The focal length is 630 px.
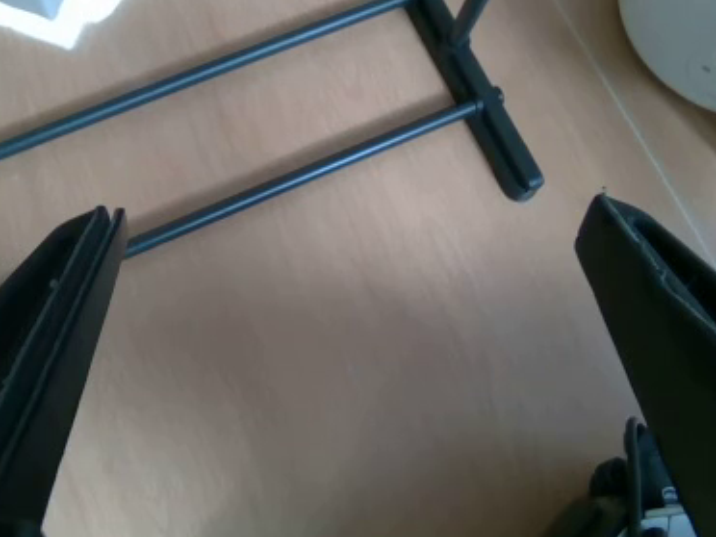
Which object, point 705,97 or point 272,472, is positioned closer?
point 272,472

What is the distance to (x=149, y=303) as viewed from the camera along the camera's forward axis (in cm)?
67.0

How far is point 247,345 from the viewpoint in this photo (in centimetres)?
67.4

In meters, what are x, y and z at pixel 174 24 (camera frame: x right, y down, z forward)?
(-0.226, -0.301, 0.746)

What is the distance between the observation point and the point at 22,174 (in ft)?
2.231

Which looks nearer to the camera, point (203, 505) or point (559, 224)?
point (203, 505)

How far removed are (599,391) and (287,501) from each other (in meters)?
0.357

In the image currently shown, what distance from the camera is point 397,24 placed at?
782 millimetres

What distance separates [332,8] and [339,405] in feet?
1.583

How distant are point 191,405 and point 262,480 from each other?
0.351 feet

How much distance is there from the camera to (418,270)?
71.7cm

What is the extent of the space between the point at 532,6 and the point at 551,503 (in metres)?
0.598

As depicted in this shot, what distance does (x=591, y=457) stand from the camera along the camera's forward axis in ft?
2.280

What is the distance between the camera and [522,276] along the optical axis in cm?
73.1

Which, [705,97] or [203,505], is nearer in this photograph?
[203,505]

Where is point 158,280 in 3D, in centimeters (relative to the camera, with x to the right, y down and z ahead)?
(-21.9, 1.2, 67.7)

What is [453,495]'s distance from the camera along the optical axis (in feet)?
2.187

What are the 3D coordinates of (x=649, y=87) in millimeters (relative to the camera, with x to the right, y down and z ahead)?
(364, -228, 810)

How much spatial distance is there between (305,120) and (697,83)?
46.4 centimetres

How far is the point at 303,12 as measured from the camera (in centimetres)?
77.2

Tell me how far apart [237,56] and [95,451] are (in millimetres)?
468
